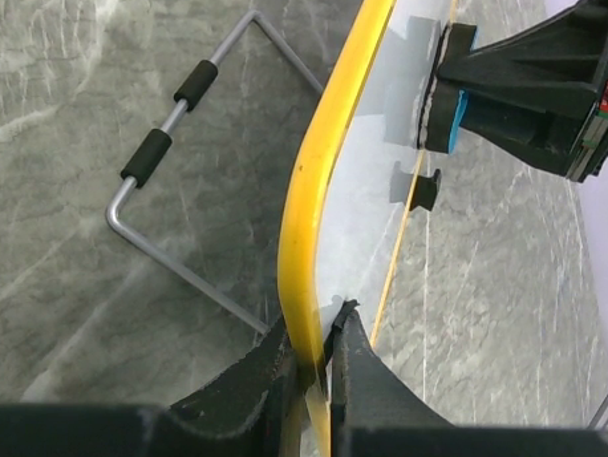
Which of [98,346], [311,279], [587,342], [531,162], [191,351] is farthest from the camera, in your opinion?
[587,342]

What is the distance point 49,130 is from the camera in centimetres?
20.7

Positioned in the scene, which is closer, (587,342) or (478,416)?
(478,416)

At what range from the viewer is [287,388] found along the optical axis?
0.087 metres

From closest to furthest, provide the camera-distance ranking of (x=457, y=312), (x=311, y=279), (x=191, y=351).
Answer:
1. (x=311, y=279)
2. (x=191, y=351)
3. (x=457, y=312)

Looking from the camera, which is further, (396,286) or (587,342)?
(587,342)

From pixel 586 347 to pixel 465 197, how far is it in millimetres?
343

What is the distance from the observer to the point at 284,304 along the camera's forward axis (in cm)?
11.0

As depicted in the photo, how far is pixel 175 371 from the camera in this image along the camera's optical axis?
0.746 ft

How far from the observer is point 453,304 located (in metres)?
0.407

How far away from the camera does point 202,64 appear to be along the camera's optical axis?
0.860ft

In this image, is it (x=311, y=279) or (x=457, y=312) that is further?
(x=457, y=312)

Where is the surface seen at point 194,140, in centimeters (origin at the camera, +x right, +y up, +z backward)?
(-5.2, 4.2, -25.4)

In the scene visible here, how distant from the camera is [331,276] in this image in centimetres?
12.8

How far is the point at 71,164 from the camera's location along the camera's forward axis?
211 mm

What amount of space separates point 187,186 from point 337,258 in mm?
133

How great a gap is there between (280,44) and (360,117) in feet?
0.644

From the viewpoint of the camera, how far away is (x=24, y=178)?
0.198 m

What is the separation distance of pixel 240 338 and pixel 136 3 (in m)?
0.161

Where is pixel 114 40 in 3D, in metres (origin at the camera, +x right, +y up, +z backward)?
(-0.081, 0.081, -0.233)

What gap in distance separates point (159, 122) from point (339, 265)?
14.2cm

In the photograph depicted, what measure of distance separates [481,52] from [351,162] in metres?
0.182

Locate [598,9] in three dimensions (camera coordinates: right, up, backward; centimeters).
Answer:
(15.4, 11.4, -26.5)
